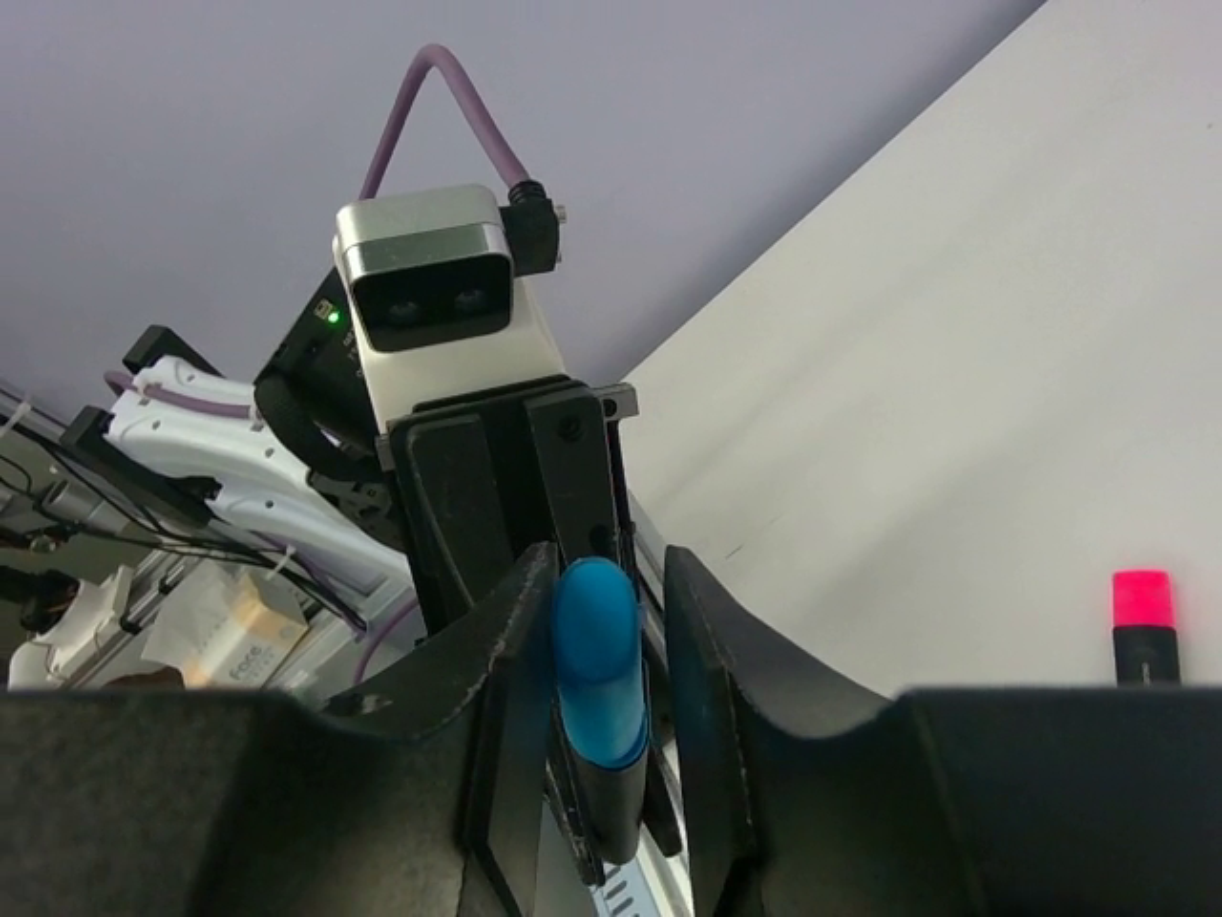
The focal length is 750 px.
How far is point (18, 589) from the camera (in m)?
1.148
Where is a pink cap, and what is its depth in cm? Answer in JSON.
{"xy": [1142, 602], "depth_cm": 38.9}
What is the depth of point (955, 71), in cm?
78.7
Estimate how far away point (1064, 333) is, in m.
0.523
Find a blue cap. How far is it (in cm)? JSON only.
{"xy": [596, 619], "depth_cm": 13.0}
